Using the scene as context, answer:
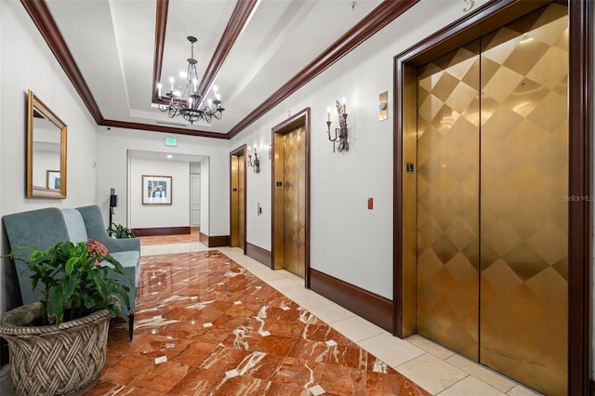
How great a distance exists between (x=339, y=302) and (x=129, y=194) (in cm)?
942

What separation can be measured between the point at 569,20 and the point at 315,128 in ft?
8.94

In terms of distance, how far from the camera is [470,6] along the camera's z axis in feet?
6.95

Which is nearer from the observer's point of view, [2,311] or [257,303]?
[2,311]

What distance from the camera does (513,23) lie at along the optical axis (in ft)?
6.80

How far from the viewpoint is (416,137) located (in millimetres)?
2775

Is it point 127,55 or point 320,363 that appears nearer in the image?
point 320,363

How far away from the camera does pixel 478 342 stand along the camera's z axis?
2.27 metres

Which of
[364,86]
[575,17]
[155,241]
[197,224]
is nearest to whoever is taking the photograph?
[575,17]

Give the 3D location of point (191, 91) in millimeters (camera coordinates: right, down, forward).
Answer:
(-2054, -2072, 5535)

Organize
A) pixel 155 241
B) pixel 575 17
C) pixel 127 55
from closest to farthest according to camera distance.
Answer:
pixel 575 17 < pixel 127 55 < pixel 155 241

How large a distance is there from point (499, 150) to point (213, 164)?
703cm

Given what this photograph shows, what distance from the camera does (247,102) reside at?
5.45 meters

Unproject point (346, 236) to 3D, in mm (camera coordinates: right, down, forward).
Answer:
(586, 463, 3414)

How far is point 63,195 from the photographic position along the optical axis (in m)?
3.82

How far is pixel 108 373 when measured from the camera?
2.12 meters

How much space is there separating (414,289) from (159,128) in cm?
696

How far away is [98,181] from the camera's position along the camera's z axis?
679 centimetres

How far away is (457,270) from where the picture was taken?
2422 millimetres

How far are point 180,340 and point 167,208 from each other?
916 cm

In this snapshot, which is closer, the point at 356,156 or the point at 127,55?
the point at 356,156

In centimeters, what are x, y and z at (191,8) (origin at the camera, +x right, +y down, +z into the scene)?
(-118, -212, 319)

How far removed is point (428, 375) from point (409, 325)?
2.11 feet
